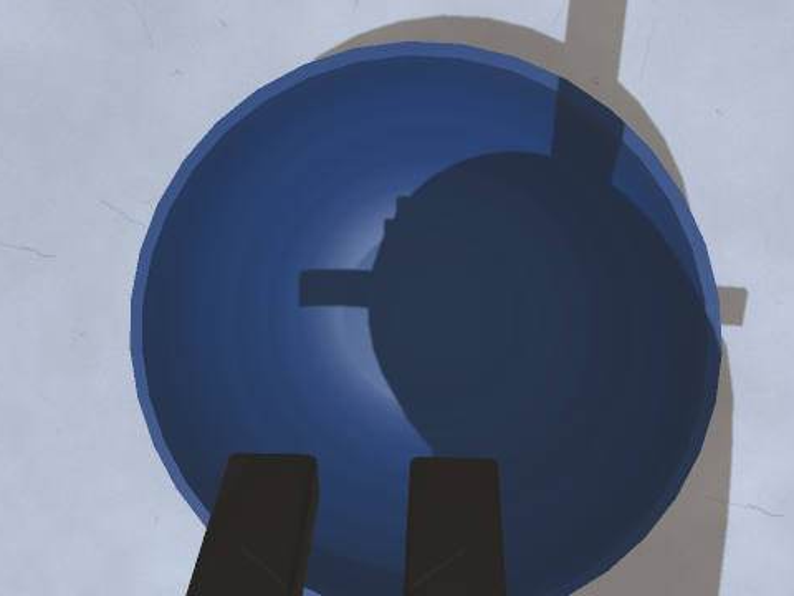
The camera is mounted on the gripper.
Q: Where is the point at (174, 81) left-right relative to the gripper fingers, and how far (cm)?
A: Left: 7 cm
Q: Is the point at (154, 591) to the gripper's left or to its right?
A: Left
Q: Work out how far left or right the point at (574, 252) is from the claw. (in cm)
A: Right: 5 cm
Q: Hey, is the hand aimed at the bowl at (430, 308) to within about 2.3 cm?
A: No
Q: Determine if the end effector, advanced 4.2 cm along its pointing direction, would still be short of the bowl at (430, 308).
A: Yes
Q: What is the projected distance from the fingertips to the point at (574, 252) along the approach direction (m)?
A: 0.10 m
